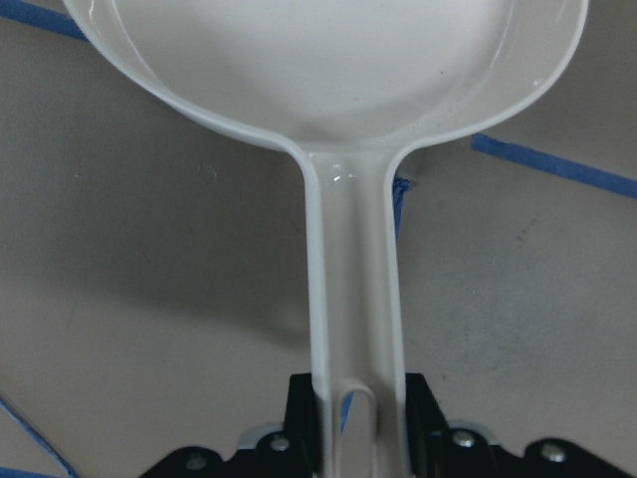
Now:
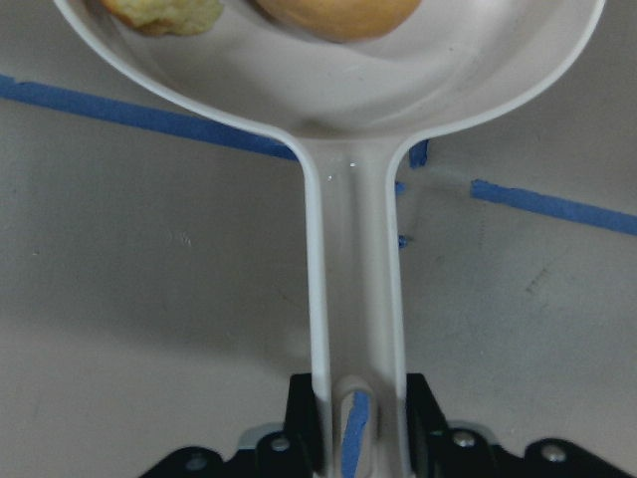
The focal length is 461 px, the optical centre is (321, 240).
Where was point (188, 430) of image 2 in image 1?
[205, 344]
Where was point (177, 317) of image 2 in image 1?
[201, 241]
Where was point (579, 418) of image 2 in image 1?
[560, 359]
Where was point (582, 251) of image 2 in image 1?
[570, 205]
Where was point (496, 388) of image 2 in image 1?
[484, 326]
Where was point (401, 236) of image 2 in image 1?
[406, 180]
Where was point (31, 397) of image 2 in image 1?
[67, 305]
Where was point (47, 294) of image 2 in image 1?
[87, 212]
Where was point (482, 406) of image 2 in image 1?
[471, 342]
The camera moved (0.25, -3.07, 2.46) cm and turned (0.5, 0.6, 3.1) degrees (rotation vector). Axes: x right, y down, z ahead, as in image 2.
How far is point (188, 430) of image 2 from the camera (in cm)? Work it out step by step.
Same point in image 1: (205, 344)
Lens distortion: small
With the camera's turn undone = (205, 344) rotated by (-0.5, -0.6, -3.1) degrees = (206, 355)
Parallax in y = 355 − 430 = -75 px
Pixels from centre = 355 − 240 = 115 px
Depth = (focal length × move down − pixels from centre × move ahead) / parallax = (461 × (-3.07) − 115 × 2.46) / (-75) = (-1415.27 − 282.9) / (-75) = -1698.17 / (-75) = 22.6 cm
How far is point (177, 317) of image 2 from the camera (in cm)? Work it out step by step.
Same point in image 1: (201, 241)
Lens distortion: small
With the camera's turn undone = (201, 241) rotated by (-0.5, -0.6, -3.1) degrees = (196, 252)
Parallax in y = 252 − 317 = -65 px
Pixels from centre = 252 − 240 = 12 px
Depth = (focal length × move down − pixels from centre × move ahead) / parallax = (461 × (-3.07) − 12 × 2.46) / (-65) = (-1415.27 − 29.52) / (-65) = -1444.79 / (-65) = 22.2 cm
